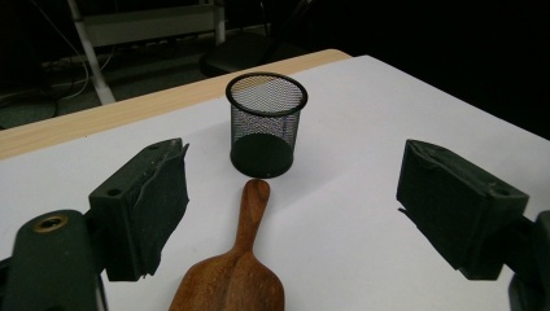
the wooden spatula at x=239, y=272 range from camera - 21.7 cm
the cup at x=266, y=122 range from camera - 28.9 cm
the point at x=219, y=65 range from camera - 104.0 cm
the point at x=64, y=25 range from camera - 154.5 cm
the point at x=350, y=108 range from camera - 48.3 cm
